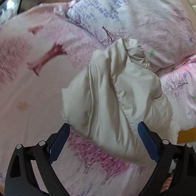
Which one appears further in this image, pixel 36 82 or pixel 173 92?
pixel 173 92

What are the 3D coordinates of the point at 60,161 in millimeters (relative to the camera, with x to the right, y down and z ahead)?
(-72, 119, 135)

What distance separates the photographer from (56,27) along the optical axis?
184 mm

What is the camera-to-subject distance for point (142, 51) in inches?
5.76

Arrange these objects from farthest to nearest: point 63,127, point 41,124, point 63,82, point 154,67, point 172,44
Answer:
point 154,67, point 172,44, point 63,82, point 41,124, point 63,127

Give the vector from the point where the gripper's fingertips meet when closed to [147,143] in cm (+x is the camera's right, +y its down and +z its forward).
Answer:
(4.2, 1.2, -5.3)

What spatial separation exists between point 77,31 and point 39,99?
0.227 meters

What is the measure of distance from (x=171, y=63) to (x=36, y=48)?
0.449 m

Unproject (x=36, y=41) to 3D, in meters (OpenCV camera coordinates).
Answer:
(-0.143, -0.127, 0.148)

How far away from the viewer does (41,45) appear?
0.155 metres

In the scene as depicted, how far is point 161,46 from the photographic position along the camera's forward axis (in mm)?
218

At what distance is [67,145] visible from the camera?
0.496 ft

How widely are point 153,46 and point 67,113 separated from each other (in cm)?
30.5

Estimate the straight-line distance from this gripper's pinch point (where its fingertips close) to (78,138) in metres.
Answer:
0.075

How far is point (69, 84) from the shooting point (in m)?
0.183

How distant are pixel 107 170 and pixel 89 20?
0.415 m

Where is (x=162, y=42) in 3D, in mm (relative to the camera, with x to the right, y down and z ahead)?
(206, -184, 206)

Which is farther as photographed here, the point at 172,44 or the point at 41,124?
the point at 172,44

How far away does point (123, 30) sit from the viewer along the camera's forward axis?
20.6 cm

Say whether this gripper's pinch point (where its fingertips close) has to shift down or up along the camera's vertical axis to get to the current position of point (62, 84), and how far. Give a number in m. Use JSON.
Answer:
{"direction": "up", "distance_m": 0.062}

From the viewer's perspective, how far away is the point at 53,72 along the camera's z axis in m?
0.167

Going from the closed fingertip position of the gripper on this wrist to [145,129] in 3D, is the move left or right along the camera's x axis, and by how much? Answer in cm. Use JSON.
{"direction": "right", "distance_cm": 4.4}

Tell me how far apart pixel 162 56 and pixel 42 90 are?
36.8cm

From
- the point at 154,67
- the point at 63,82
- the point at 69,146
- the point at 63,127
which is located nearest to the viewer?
the point at 63,127

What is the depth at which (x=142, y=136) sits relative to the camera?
0.306 ft

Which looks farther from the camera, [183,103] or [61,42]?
[183,103]

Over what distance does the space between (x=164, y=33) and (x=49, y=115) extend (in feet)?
1.240
